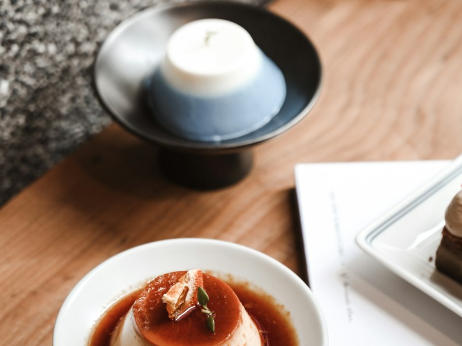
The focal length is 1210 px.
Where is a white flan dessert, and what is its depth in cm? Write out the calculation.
Position in the image: (187, 341)
Opposite edges: (109, 343), (262, 341)
Size in pixels = sqrt((262 - 109)^2 + (343 - 341)^2) = 153 px
Real size: about 6.4 cm
Depth = focal length * real size / size in pixels = 1210 * 6.4 / 153 = 50.6 cm
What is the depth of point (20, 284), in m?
0.610
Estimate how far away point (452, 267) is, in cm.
58.0
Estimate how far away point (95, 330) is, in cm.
53.1
